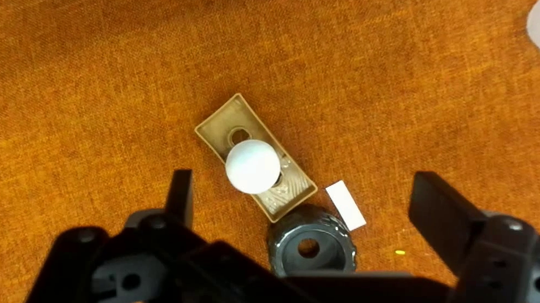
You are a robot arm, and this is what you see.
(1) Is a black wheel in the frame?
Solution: yep
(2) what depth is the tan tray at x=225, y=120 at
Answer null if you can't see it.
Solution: about 28.9 centimetres
